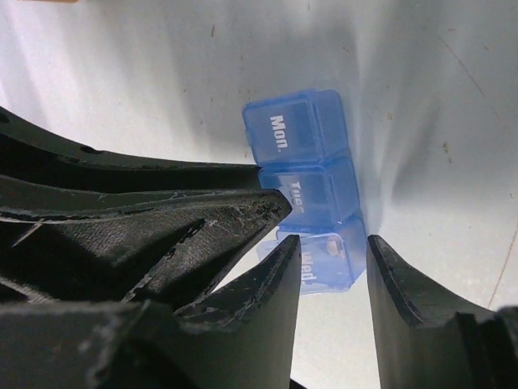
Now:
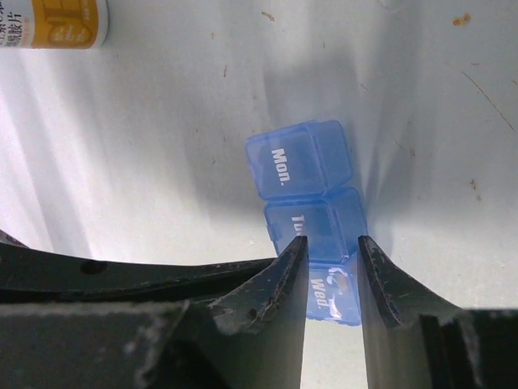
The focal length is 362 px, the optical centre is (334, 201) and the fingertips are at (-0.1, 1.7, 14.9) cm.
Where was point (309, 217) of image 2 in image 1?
[305, 184]
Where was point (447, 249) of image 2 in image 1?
[422, 211]
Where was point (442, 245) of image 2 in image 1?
[417, 207]
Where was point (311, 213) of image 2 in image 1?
[307, 180]
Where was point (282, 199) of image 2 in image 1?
[278, 165]
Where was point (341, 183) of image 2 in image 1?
[337, 151]
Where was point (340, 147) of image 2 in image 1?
[338, 117]
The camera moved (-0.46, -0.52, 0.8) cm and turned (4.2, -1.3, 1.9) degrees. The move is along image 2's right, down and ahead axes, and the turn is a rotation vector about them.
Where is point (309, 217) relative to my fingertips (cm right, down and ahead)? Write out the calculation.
Match in image 1: (305, 184)
Lens distortion: small
Corrected for the turn = (305, 184) rotated by (-4.2, 1.3, -1.9) degrees = (313, 211)
Disparity in y = 211 - 217 = -6 px, too small to triangulate
Depth ≈ 14.8 cm
Right of the camera = (x - centre x) × depth / focal length = (309 - 334) × 14.8 / 362 = -1.0 cm
Down from the camera = (y - centre y) × depth / focal length = (217 - 201) × 14.8 / 362 = 0.7 cm
From the fingertips = (right, down, depth) - fingertips = (-1.0, 0.7, 14.8) - (-0.1, 1.7, 14.9) = (-0.9, -1.0, -0.1) cm
Between the fingers? maybe
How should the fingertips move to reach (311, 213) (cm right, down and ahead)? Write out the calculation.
Match in image 1: (307, 180)
Lens distortion: small
Corrected for the turn = (307, 180) rotated by (-4.2, 1.3, -1.9) degrees = (315, 207)
Disparity in y = 207 - 213 = -6 px, too small to triangulate
Depth ≈ 14.7 cm
Right of the camera = (x - centre x) × depth / focal length = (311 - 334) × 14.7 / 362 = -0.9 cm
Down from the camera = (y - centre y) × depth / focal length = (213 - 201) × 14.7 / 362 = 0.5 cm
From the fingertips = (right, down, depth) - fingertips = (-0.9, 0.5, 14.7) - (-0.1, 1.7, 14.9) = (-0.8, -1.2, -0.2) cm
Between the fingers? maybe
